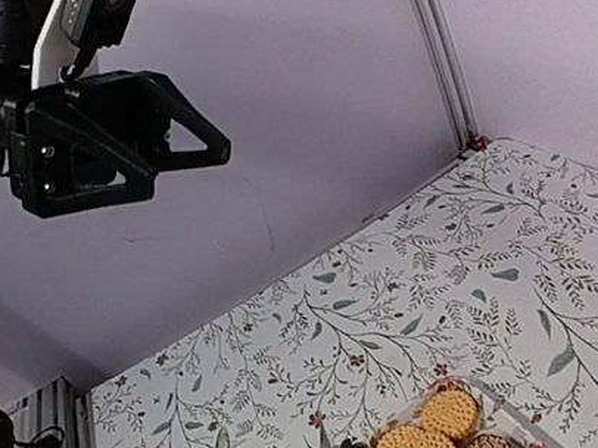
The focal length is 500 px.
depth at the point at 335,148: 0.707 m
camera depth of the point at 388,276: 0.585 m
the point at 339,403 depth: 0.465 m
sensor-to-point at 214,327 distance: 0.632 m
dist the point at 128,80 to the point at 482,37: 0.526 m
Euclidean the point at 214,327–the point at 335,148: 0.299 m
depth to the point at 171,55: 0.569 m
